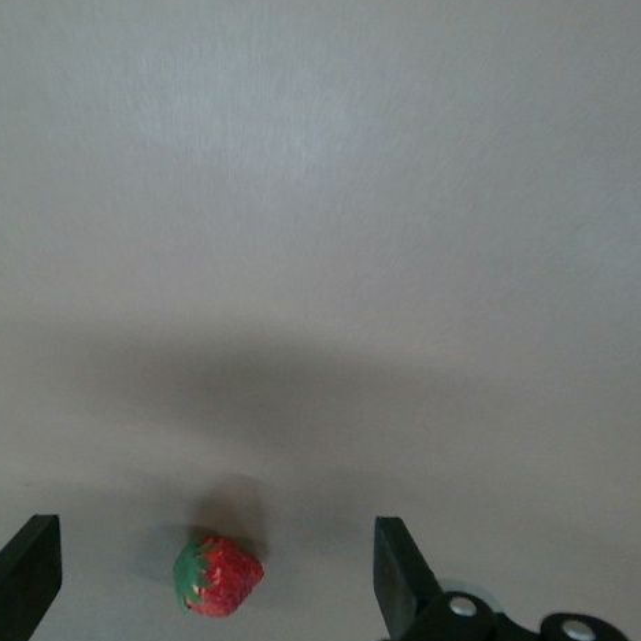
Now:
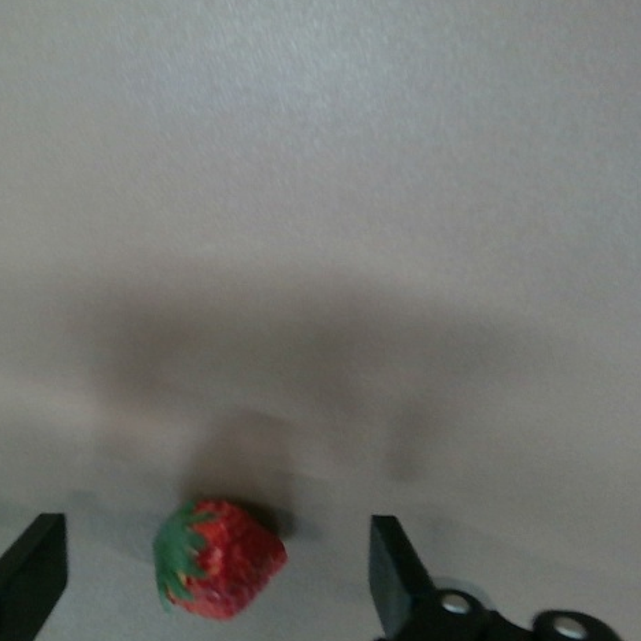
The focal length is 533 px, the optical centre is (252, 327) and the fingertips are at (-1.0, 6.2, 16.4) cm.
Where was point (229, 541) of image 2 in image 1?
[225, 562]
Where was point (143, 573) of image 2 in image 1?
[161, 591]
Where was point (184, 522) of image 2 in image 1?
[194, 552]
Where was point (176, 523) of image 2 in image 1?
[189, 553]
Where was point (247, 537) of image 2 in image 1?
[236, 559]
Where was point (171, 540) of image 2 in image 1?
[187, 564]
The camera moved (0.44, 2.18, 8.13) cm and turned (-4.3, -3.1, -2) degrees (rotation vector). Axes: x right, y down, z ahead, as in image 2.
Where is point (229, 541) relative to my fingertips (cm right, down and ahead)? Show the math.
Match in image 1: (225, 562)
Lens distortion: small
Without the rotation = (225, 562) rotated by (4.3, 3.1, 2) degrees = (247, 515)
Disparity in y = 515 - 541 = -26 px
Pixels from centre = 515 - 327 = 188 px
Depth = (focal length * move down - pixels from centre * move ahead) / disparity = (533 * 2.18 - 188 * 8.13) / (-26) = (1161.94 - 1528.44) / (-26) = -366.5 / (-26) = 14.1 cm
Right of the camera = (x - centre x) * depth / focal length = (229 - 252) * 14.1 / 533 = -0.6 cm
Down from the camera = (y - centre y) * depth / focal length = (541 - 327) * 14.1 / 533 = 5.7 cm
Offset = (right, down, depth) - fingertips = (-0.6, 5.7, 14.1) - (-1.0, 6.2, 16.4) = (0.4, -0.5, -2.3) cm
Between the fingers? yes
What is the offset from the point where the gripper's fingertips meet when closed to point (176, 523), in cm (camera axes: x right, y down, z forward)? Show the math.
Match in image 1: (189, 553)
Lens distortion: small
Without the rotation = (189, 553) rotated by (4.3, 3.1, 2) degrees = (213, 504)
Disparity in x = 213 - 176 = 37 px
Pixels from centre = 213 - 252 = -39 px
Depth = (focal length * move right - pixels from centre * move ahead) / disparity = (533 * 0.44 - (-39) * 8.13) / 37 = (234.52 - (-317.07)) / 37 = 551.59 / 37 = 14.9 cm
Right of the camera = (x - centre x) * depth / focal length = (176 - 252) * 14.9 / 533 = -2.1 cm
Down from the camera = (y - centre y) * depth / focal length = (523 - 327) * 14.9 / 533 = 5.5 cm
Offset = (right, down, depth) - fingertips = (-2.1, 5.5, 14.9) - (-1.0, 6.2, 16.4) = (-1.1, -0.7, -1.5) cm
Between the fingers? yes
